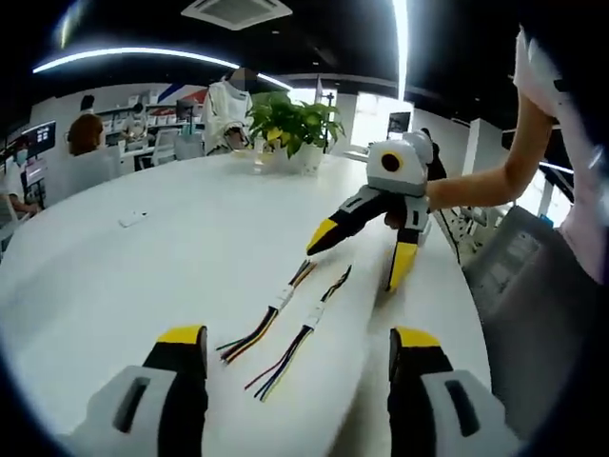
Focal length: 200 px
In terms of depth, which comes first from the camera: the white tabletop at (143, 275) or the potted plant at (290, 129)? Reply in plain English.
The white tabletop is in front.

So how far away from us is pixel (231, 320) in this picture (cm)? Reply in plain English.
Roughly 16.1 centimeters from the viewpoint.

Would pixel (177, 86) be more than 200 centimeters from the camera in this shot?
yes

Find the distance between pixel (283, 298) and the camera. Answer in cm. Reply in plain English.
It's 18.8 centimeters away.

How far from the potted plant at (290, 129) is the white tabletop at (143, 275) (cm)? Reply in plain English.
approx 61.7 centimeters

